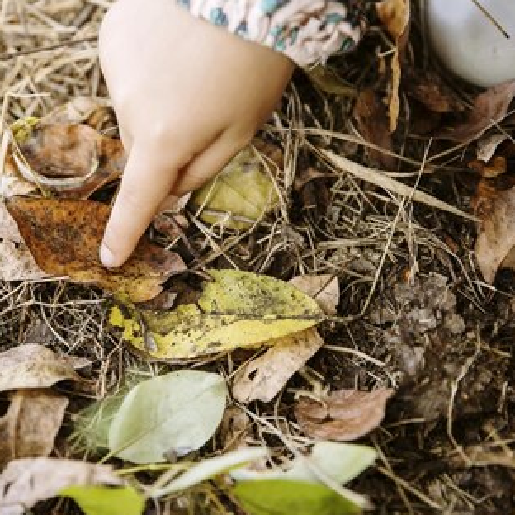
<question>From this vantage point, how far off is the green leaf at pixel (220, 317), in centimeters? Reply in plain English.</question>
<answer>Estimated at 39.9 cm.</answer>
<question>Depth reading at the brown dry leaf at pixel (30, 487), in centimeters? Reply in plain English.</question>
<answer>35.6 cm or so.</answer>
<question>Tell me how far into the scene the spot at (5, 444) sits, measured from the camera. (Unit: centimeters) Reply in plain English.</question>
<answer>Approximately 37.4 cm.</answer>
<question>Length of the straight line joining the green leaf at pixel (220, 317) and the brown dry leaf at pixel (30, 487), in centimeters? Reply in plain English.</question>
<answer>That's roughly 9.1 cm.</answer>
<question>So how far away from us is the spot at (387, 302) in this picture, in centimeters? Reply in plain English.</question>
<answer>40.3 cm or so.</answer>
